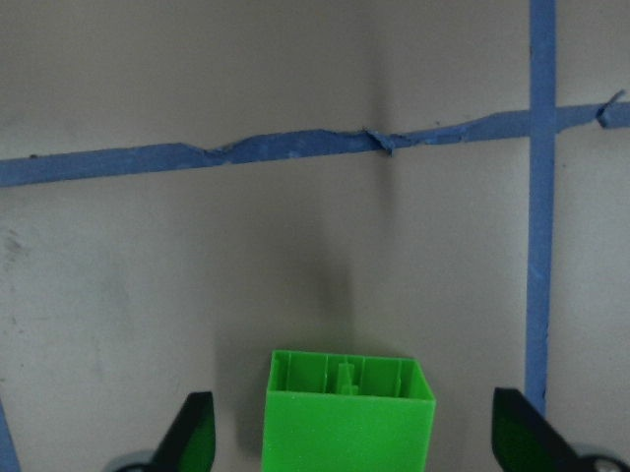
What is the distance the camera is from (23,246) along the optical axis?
18.0cm

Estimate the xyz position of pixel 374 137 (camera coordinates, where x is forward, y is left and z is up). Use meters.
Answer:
(0.174, -0.022, 0.038)

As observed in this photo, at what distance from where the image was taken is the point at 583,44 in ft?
0.552

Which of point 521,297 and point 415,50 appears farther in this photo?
point 521,297

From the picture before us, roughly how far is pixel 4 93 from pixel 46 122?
1.7 centimetres

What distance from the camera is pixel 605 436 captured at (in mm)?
211

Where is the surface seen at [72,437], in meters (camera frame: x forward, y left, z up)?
(0.202, 0.108, -0.089)

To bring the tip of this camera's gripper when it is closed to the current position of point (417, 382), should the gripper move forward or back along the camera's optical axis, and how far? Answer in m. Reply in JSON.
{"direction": "forward", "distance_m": 0.020}

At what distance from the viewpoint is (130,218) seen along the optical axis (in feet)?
0.586

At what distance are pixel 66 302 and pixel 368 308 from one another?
0.407ft

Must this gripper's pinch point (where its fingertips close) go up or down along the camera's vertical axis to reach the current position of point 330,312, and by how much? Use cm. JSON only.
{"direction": "up", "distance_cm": 2.7}

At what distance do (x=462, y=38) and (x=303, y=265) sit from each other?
4.10 inches

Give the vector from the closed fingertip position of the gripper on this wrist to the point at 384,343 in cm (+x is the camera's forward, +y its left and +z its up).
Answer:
(3.5, -1.7, 1.2)

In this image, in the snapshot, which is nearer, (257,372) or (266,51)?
(266,51)

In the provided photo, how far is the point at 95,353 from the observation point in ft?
0.631

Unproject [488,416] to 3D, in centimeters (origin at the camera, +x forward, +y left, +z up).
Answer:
(20.6, -7.8, -8.1)

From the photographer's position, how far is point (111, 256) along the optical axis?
0.182m

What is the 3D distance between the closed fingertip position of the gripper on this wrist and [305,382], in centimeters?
3.1

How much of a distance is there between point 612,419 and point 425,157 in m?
0.152

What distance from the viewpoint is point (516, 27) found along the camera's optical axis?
16.6 cm

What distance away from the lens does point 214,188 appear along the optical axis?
177 millimetres

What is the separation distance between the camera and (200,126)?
171 mm

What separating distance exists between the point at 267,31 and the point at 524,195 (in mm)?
117

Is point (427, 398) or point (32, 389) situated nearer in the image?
point (427, 398)

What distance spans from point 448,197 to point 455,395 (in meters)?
0.089
